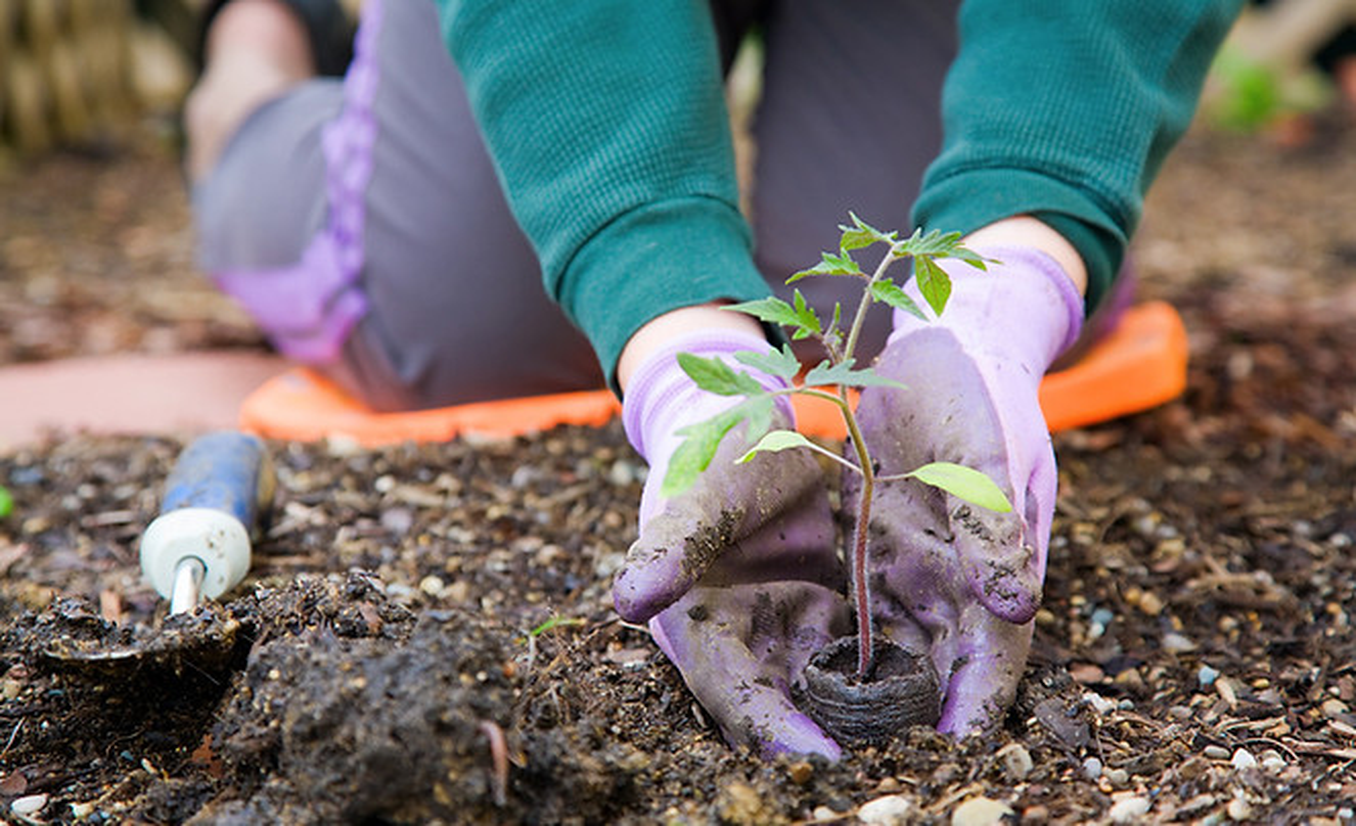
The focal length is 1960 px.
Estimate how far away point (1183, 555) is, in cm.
90.1
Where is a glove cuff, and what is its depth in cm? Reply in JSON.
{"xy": [1007, 303], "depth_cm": 79.8}
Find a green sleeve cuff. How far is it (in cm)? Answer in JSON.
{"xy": [657, 270], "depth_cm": 82.1}
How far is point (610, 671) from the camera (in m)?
0.777
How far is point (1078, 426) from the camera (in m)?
1.091
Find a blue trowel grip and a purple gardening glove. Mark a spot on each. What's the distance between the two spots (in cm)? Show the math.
Blue trowel grip: pixel (223, 477), depth ~ 88.5 cm
Purple gardening glove: pixel (988, 432), depth ~ 73.9 cm
Gap in the image plane ~ 32.3 cm
Depth gap = 88.5 - 73.9 = 14.6 cm
Total distance = sqrt(gap in the image plane**2 + depth gap**2) = sqrt(32.3**2 + 14.6**2) = 35.4 cm
